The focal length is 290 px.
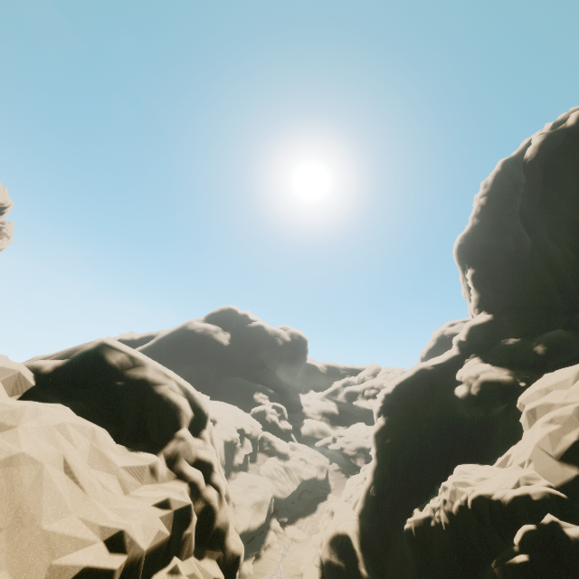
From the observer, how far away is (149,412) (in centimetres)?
643

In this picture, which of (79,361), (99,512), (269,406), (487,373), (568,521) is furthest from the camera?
(269,406)

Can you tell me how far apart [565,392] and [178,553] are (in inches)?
817

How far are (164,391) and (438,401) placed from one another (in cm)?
2618

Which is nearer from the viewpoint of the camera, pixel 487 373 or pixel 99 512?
pixel 99 512

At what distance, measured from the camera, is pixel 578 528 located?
1177 centimetres

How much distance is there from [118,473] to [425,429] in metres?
26.5

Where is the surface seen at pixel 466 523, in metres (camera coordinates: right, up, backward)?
(9.44, -12.48, -15.45)

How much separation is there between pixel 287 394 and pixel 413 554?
61.3 meters

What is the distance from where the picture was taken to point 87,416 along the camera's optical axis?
541 cm

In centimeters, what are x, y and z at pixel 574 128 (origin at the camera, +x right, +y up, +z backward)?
(2439, 1384, -2481)

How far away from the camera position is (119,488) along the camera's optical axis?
443 cm

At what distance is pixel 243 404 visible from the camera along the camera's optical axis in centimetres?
6350

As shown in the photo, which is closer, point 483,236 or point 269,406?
point 483,236

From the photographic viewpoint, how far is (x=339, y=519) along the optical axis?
26391 millimetres

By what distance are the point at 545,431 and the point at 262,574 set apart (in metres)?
25.9

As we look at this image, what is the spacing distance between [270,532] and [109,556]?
1442 inches

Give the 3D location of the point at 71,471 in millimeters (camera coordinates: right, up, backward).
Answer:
(-2753, -2297, -3648)

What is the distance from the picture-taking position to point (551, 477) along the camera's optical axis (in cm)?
1394

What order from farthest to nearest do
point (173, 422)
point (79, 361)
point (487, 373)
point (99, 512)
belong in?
point (487, 373)
point (173, 422)
point (79, 361)
point (99, 512)

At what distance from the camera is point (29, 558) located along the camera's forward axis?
8.79 ft

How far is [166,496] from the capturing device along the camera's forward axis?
469 cm
